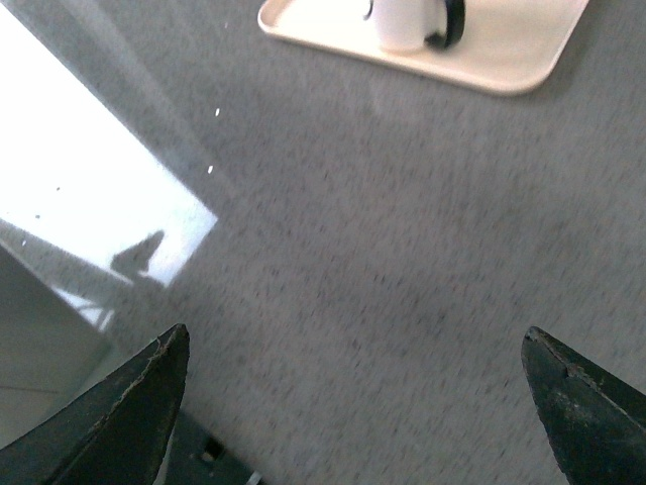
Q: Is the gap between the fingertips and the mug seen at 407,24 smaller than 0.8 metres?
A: Yes
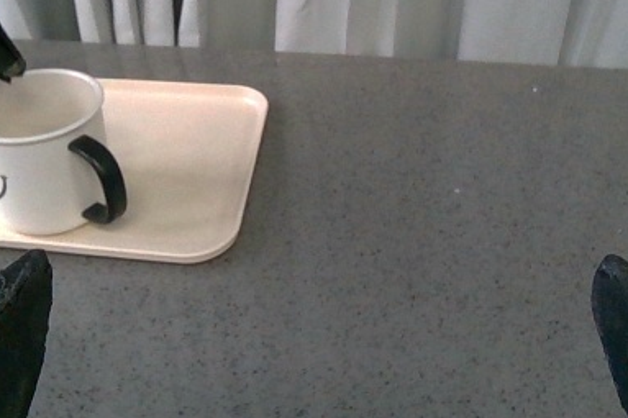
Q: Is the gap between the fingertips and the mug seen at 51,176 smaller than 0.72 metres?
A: Yes
